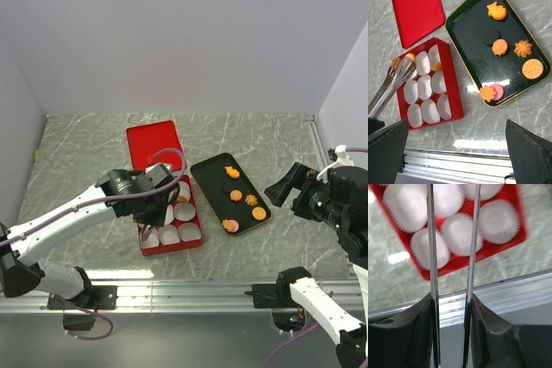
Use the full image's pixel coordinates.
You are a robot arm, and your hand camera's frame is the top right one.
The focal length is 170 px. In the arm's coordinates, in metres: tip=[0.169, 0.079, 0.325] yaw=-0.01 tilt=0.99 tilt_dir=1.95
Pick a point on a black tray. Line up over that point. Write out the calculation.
Black tray: at (467, 34)
Spot straight below the gripper: (524, 111)
Gap right in the picture ≈ -0.162 m
Gap up in the picture ≈ 0.225 m
Picture right, in the arm's axes = (cos(yaw), sin(yaw)) = (cos(-0.01), sin(-0.01)) = (1.000, -0.010)
Picture up, in the arm's axes = (-sin(yaw), cos(yaw)) = (0.010, 1.000)
Move = gap right × picture right + gap up × picture up = -0.162 × (1.000, -0.010) + 0.225 × (0.010, 1.000) = (-0.160, 0.227) m
New position = tip + move = (0.169, 0.079) + (-0.160, 0.227) = (0.009, 0.306) m
Length of the move = √((-0.160)² + 0.227²) = 0.278 m
Already lined up (within 0.02 m)? 0.278 ≥ 0.02, so no
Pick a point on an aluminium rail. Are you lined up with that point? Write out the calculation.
Aluminium rail: at (462, 160)
Spot straight below the gripper: (524, 111)
Gap right in the picture ≈ -0.177 m
Gap up in the picture ≈ -0.151 m
Picture right, in the arm's axes = (cos(yaw), sin(yaw)) = (cos(-0.01), sin(-0.01)) = (1.000, -0.010)
Picture up, in the arm's axes = (-sin(yaw), cos(yaw)) = (0.010, 1.000)
Move = gap right × picture right + gap up × picture up = -0.177 × (1.000, -0.010) + (-0.151) × (0.010, 1.000) = (-0.179, -0.149) m
New position = tip + move = (0.169, 0.079) + (-0.179, -0.149) = (-0.010, -0.070) m
Length of the move = √((-0.179)² + (-0.149)²) = 0.233 m
Lined up (within 0.02 m)? 0.233 ≥ 0.02, so no
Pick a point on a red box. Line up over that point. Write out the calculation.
Red box: at (454, 82)
Spot straight below the gripper: (524, 111)
Gap right in the picture ≈ -0.196 m
Gap up in the picture ≈ 0.083 m
Picture right, in the arm's axes = (cos(yaw), sin(yaw)) = (cos(-0.01), sin(-0.01)) = (1.000, -0.010)
Picture up, in the arm's axes = (-sin(yaw), cos(yaw)) = (0.010, 1.000)
Move = gap right × picture right + gap up × picture up = -0.196 × (1.000, -0.010) + 0.083 × (0.010, 1.000) = (-0.195, 0.085) m
New position = tip + move = (0.169, 0.079) + (-0.195, 0.085) = (-0.026, 0.164) m
Length of the move = √((-0.195)² + 0.085²) = 0.213 m
Already lined up (within 0.02 m)? 0.213 ≥ 0.02, so no
